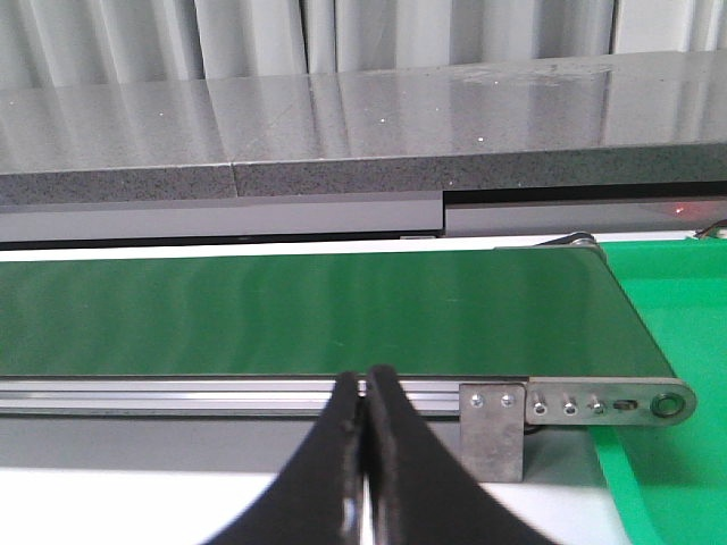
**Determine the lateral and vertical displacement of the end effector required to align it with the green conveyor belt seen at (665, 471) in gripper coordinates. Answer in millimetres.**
165 millimetres to the right, 150 millimetres down

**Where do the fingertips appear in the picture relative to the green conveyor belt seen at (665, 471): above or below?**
above

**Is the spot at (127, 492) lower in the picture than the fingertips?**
yes

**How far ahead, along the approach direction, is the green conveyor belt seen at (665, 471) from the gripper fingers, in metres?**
around 0.156 metres

